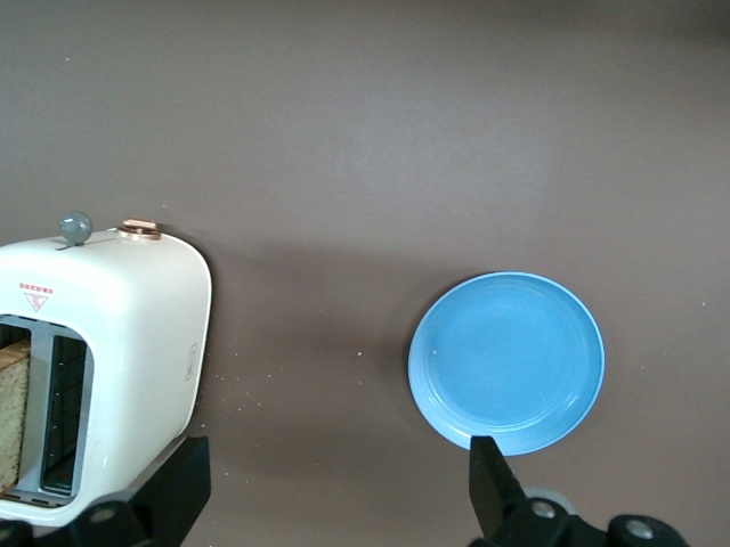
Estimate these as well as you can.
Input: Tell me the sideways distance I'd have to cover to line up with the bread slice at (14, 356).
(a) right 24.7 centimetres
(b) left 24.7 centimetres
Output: (b) left 24.7 centimetres
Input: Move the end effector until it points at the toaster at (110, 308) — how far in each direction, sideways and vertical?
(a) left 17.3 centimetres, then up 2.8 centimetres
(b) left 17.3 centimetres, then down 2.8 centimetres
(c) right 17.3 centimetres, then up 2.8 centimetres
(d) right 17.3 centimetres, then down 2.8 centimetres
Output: (a) left 17.3 centimetres, then up 2.8 centimetres
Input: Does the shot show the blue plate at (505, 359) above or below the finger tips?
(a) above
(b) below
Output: (a) above
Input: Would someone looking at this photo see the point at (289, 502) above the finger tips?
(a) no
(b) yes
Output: (a) no
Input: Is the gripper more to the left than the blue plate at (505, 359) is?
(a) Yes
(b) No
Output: (a) Yes
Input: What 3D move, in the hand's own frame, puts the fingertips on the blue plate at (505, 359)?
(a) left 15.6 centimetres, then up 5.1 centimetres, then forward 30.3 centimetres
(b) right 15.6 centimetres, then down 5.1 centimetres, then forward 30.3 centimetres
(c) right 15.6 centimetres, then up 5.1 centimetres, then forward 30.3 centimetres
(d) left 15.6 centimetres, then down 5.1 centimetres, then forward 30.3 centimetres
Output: (b) right 15.6 centimetres, then down 5.1 centimetres, then forward 30.3 centimetres
